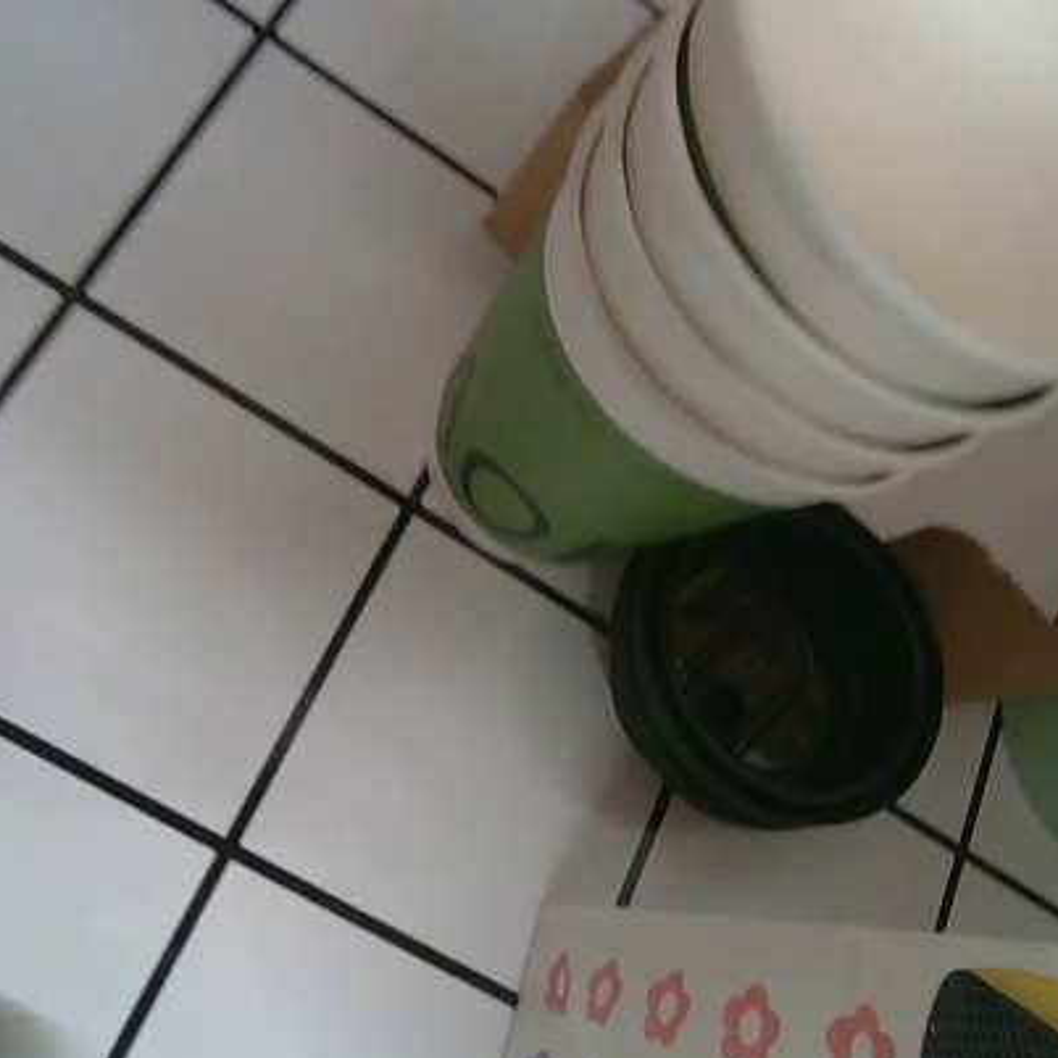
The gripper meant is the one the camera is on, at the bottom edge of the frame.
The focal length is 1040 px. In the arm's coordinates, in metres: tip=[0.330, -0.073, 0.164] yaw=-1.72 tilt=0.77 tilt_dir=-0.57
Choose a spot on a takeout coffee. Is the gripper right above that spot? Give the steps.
Takeout coffee: pixel (775, 664)
Where the gripper would land: (170, 931)
Gap right in the image ≈ 0.154 m
Gap up in the image ≈ 0.069 m
Image right, in the arm's axes = (cos(yaw), sin(yaw)) = (cos(-1.72), sin(-1.72)) = (-0.149, -0.989)
Image up, in the arm's axes = (-sin(yaw), cos(yaw)) = (0.989, -0.149)
Move = gap right × image right + gap up × image up = 0.154 × (-0.149, -0.989) + 0.069 × (0.989, -0.149) = (0.045, -0.163) m
Goal = tip + move = (0.330, -0.073) + (0.045, -0.163) = (0.375, -0.236) m
Distance to move = √(0.045² + (-0.163)²) = 0.169 m
Lined up (within 0.02 m)? 0.169 ≥ 0.02, so no
